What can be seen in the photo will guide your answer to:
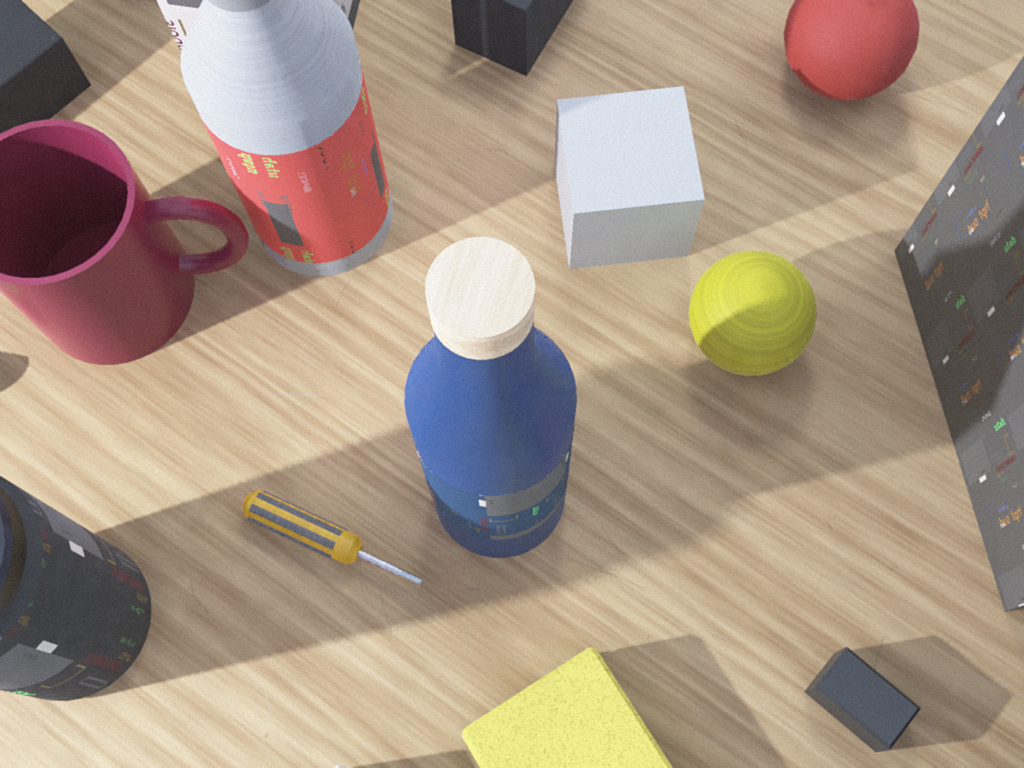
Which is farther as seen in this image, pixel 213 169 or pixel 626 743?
pixel 213 169

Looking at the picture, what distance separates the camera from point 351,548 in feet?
1.716

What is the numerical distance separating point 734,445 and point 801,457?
0.031 meters

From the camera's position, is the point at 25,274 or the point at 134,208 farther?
the point at 25,274

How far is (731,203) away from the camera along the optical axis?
59.1 cm

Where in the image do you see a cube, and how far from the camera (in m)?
(627, 177), 0.531 m

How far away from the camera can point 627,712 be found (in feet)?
1.592

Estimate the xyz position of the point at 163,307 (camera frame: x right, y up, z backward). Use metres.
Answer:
(-0.160, 0.035, -0.549)

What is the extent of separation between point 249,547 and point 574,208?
0.689ft

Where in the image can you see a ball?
[752,313]

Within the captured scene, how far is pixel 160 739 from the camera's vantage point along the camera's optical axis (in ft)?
1.675

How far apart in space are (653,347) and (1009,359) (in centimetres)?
15.9

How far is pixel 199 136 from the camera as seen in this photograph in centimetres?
60.8

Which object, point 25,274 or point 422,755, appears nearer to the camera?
point 422,755

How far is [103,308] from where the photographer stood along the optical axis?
0.513 m

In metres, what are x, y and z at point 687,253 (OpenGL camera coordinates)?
(0.085, 0.063, -0.579)

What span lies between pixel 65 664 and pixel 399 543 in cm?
14.9

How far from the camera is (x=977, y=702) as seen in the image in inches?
20.12

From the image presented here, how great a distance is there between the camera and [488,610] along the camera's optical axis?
527 mm
